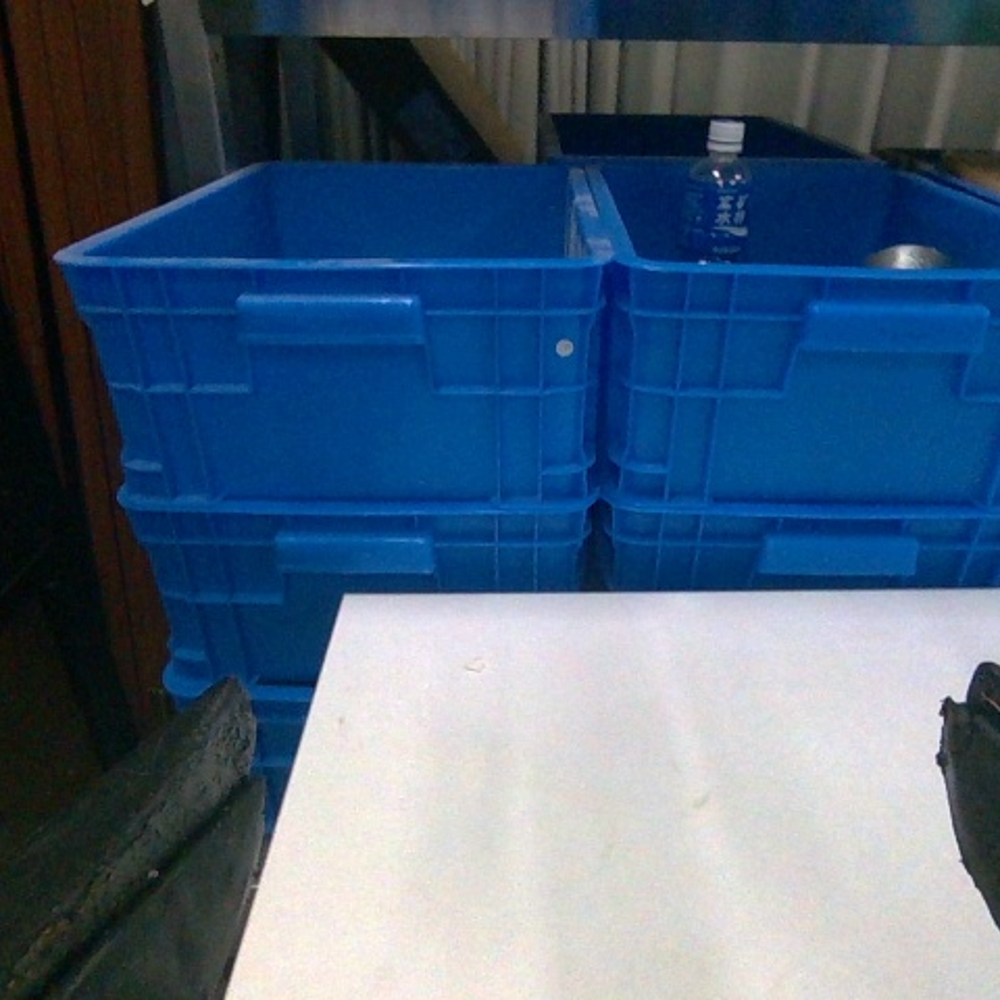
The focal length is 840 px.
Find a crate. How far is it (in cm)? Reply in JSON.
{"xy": [371, 323], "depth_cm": 46.2}
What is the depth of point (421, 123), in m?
1.248
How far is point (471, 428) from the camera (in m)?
0.515
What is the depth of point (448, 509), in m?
0.536
